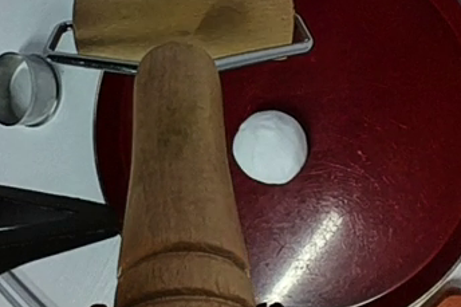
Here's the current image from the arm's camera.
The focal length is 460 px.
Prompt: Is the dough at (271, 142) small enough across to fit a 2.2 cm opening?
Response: Nope

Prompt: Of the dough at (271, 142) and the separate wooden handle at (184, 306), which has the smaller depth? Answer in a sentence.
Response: Looking at the dough at (271, 142) and the separate wooden handle at (184, 306), what sits nearer the lens is the separate wooden handle.

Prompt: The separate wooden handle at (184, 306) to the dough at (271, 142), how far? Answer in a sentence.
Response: Going straight from the separate wooden handle at (184, 306) to the dough at (271, 142) covers 9.2 in.

